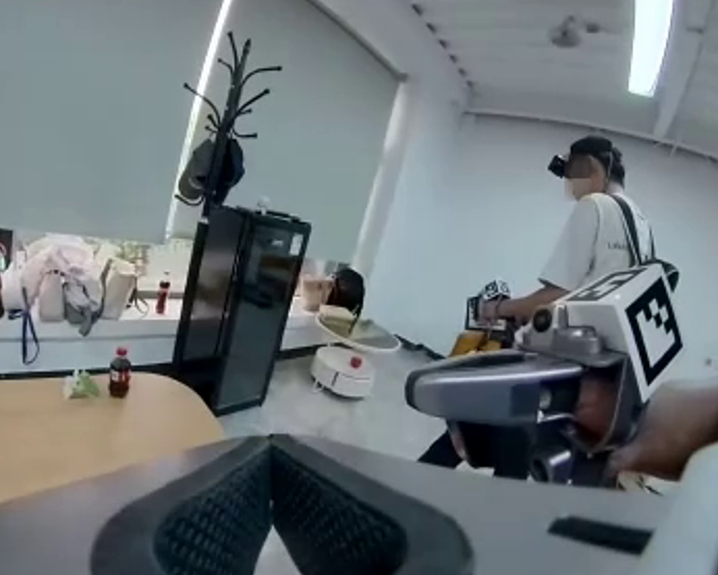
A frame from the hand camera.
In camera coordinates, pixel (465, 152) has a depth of 328 cm.
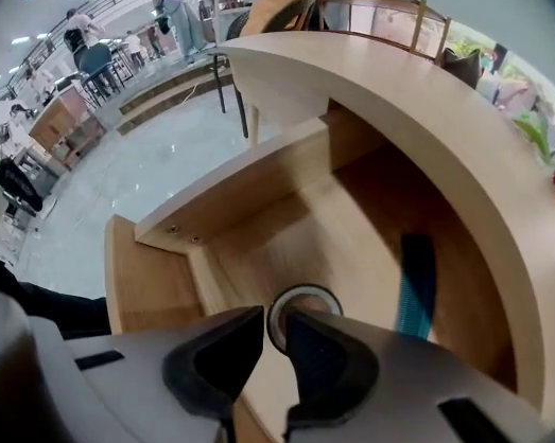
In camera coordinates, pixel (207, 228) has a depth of 14 cm.
